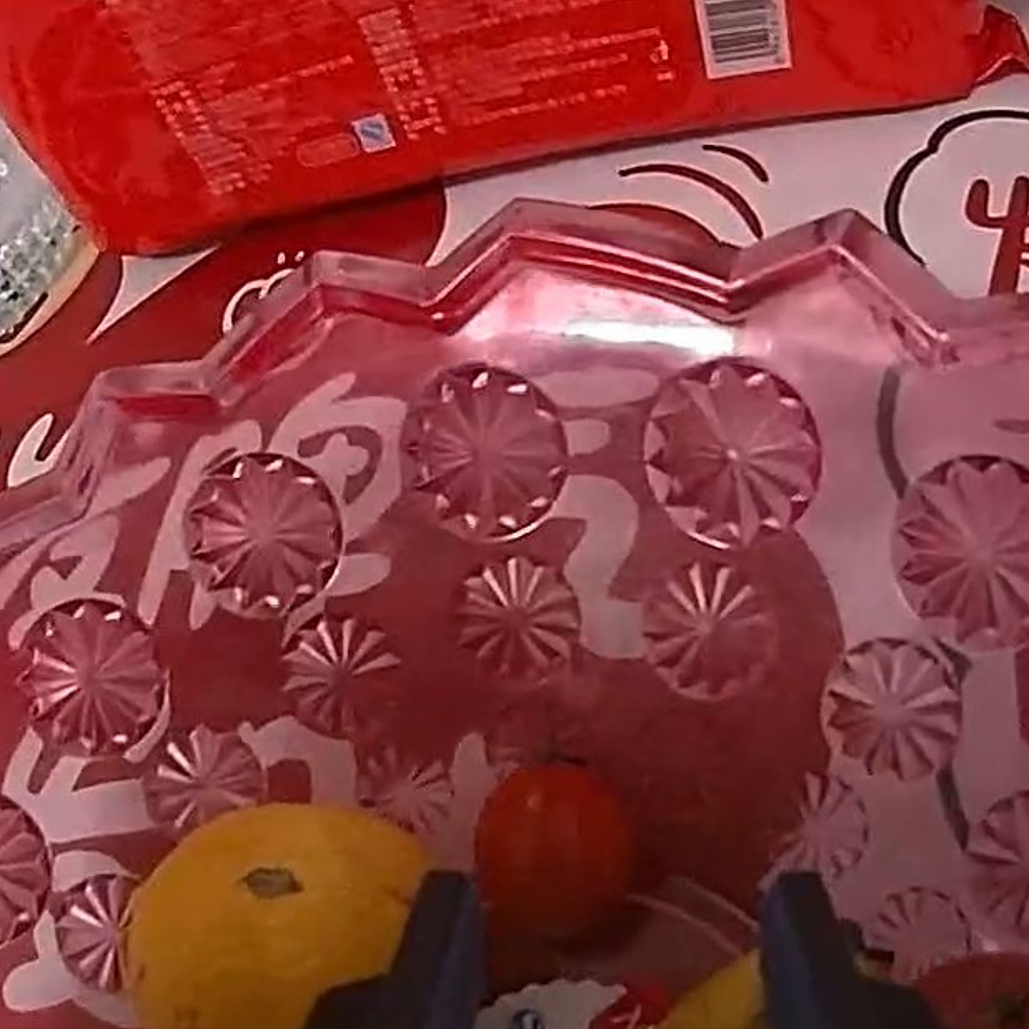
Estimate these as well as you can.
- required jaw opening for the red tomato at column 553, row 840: 1.0 inches.
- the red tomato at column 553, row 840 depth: 6.4 inches.
